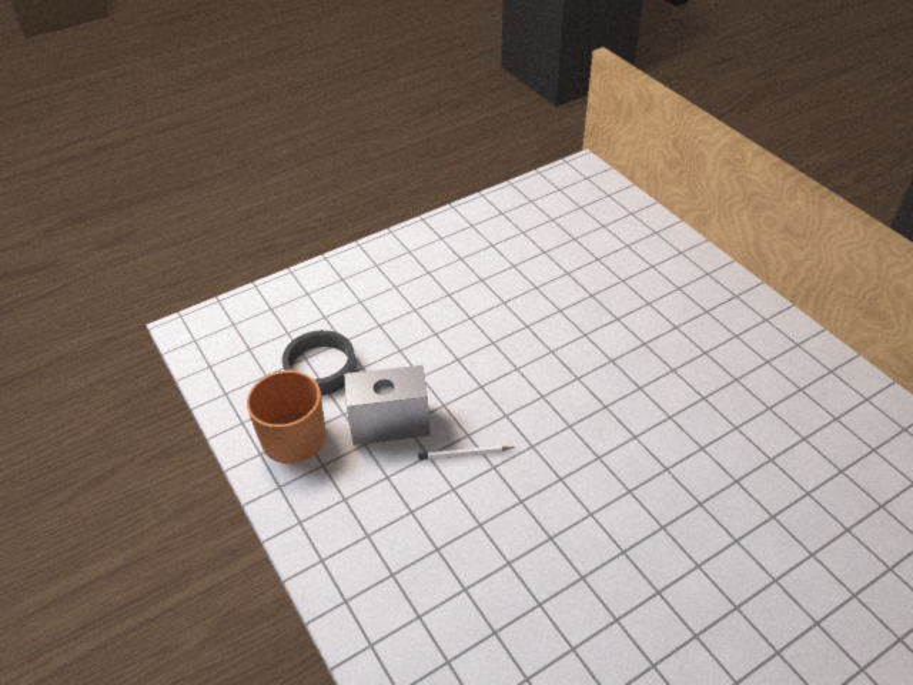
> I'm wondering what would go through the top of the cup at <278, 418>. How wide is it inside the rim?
7.7 cm
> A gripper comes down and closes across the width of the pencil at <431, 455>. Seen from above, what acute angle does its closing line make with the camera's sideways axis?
85 deg
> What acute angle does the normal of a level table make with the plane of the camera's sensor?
47 deg
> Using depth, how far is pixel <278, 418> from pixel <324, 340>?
12.9 cm
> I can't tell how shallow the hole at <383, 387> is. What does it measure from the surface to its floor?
1.2 cm
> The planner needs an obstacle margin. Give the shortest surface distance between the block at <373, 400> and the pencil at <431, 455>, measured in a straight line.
2.7 cm
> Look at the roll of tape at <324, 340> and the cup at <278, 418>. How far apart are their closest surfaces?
2.6 cm
